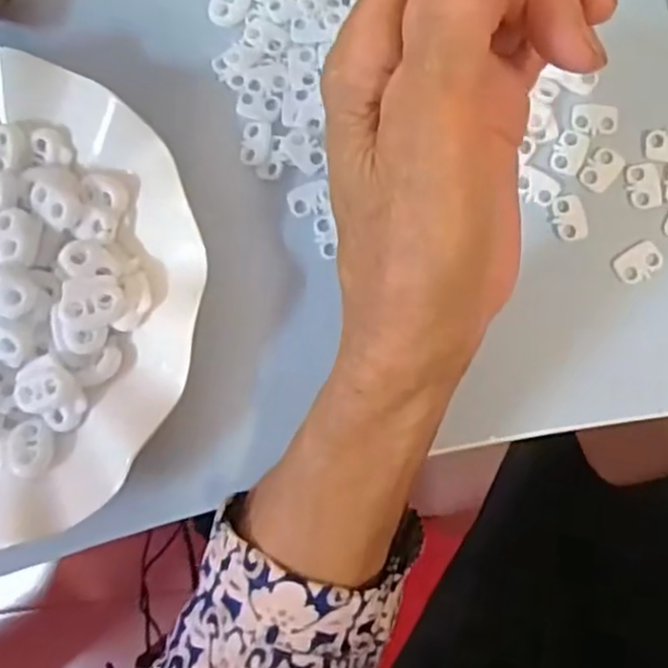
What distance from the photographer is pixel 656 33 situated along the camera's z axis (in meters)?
0.268

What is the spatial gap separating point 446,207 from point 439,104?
0.024 metres

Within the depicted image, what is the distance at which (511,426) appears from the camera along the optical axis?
0.277m

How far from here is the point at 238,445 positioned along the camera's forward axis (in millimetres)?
294

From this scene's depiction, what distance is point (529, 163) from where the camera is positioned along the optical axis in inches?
10.90

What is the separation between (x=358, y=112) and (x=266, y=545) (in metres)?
0.149

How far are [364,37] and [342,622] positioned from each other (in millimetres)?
192

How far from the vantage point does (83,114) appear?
0.295 m

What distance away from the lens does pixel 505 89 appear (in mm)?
210

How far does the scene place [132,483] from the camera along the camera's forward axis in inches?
11.12

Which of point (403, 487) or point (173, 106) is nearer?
point (403, 487)

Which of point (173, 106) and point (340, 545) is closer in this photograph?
point (340, 545)

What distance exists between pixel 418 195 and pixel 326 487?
105 millimetres

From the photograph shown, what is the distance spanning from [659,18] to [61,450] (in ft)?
0.936

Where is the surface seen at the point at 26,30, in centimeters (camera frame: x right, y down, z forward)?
(-12.8, -13.0, 31.8)

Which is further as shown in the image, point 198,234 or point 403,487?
point 198,234

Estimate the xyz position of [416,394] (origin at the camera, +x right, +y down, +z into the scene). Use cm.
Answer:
(2.4, 1.7, 21.1)

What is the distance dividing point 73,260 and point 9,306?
0.027 metres

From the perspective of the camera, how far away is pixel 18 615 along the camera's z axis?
1.160m

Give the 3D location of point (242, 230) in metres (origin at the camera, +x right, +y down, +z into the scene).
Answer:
(-0.034, -0.042, 0.293)

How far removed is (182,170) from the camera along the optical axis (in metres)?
0.281
